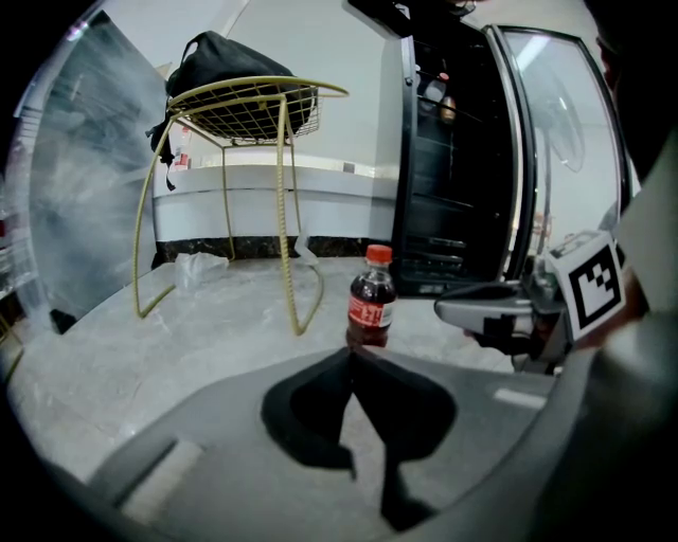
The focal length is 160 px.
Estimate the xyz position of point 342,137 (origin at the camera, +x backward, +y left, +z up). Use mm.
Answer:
(-757, 16, 738)

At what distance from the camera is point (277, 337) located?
244mm

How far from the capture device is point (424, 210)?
49.3cm

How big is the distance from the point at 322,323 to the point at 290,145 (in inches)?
20.89

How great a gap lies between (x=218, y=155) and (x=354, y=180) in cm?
67.2

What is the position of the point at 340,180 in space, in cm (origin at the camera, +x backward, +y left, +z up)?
(-64.1, 2.1, 37.6)

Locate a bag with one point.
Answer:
[229,59]

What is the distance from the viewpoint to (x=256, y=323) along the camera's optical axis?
268 mm

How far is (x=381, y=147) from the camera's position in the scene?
18.58 inches

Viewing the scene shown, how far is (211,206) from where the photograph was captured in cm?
52.0

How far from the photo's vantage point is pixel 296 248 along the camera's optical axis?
18.95 inches

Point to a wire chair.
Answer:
[254, 107]

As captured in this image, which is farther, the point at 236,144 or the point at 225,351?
the point at 236,144

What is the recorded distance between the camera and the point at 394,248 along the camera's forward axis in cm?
35.7

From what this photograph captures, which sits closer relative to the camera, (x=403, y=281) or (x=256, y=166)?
(x=403, y=281)

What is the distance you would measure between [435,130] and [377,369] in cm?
81.1

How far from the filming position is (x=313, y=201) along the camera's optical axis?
25.56 inches

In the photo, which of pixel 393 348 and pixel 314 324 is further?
pixel 314 324

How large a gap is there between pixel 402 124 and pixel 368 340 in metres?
0.437
